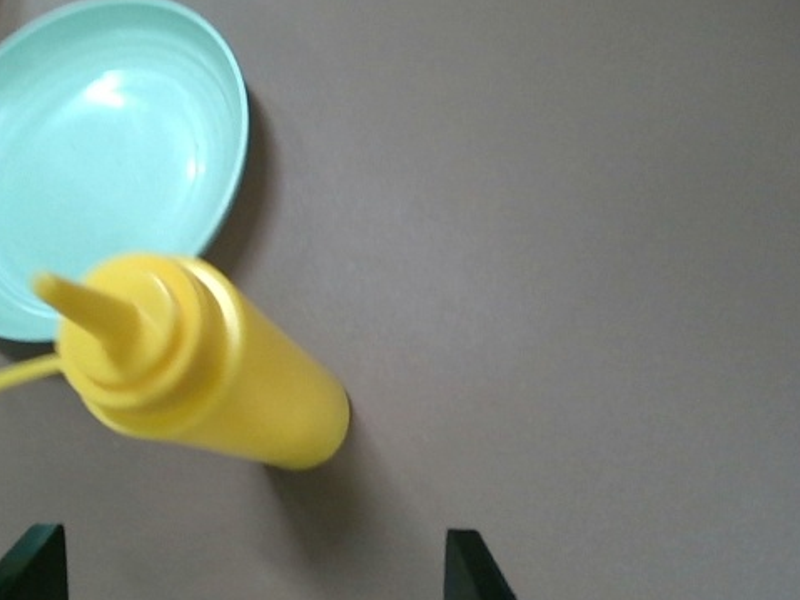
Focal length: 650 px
Does pointing the jaws straight at the yellow mustard bottle near (169, 355) require an upward or a downward shift in the gripper camera image? up
What lateral and vertical jog brings the TCP onto the line toward the mint green plate near (91, 142), in m? Roughly is fine. 0.11 left / 0.13 up
Suppose you drive the end effector forward by 0.4 m. Would you still come up short of the mint green plate near (91, 142)? True or false? false
How far left or right should I steer the arm to line up with the yellow mustard bottle near (169, 355), in m? Roughly is fine. 0.02 left
